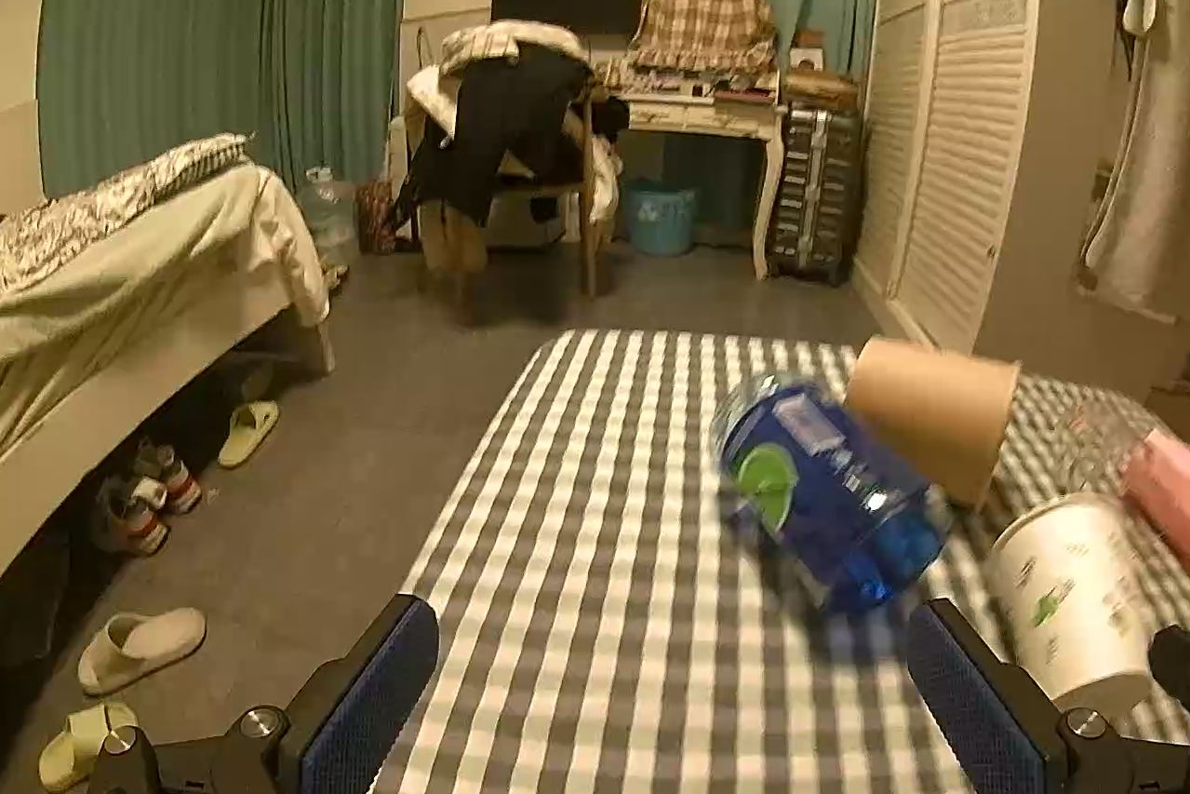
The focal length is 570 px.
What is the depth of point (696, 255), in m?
2.417
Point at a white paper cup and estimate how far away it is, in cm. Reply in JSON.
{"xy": [1062, 576], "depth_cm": 18.0}
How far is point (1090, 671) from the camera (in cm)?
14.9
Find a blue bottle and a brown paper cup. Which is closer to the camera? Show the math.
Blue bottle: pixel (844, 505), depth ≈ 20.7 cm
Brown paper cup: pixel (937, 409), depth ≈ 26.4 cm
Comparison: 20.7 < 26.4
Closer to the camera: blue bottle
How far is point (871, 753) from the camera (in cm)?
17.6
